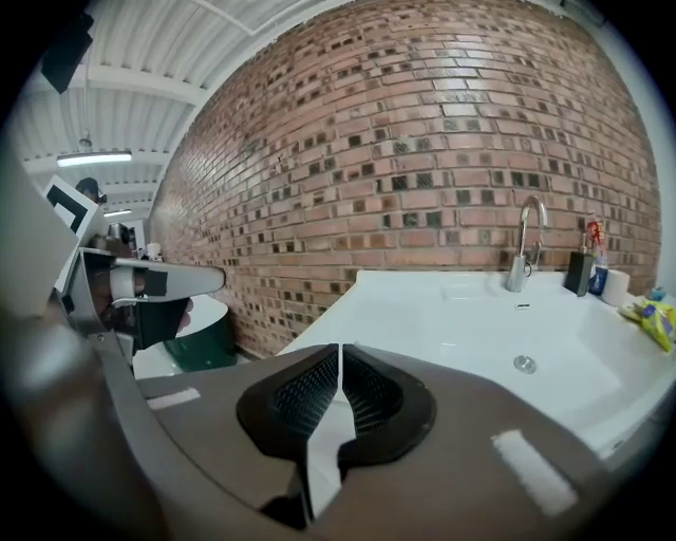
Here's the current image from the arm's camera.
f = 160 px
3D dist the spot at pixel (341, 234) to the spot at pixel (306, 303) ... 14.6 inches
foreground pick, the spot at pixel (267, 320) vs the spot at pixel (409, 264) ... the spot at pixel (409, 264)
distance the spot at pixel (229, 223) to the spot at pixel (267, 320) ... 25.9 inches
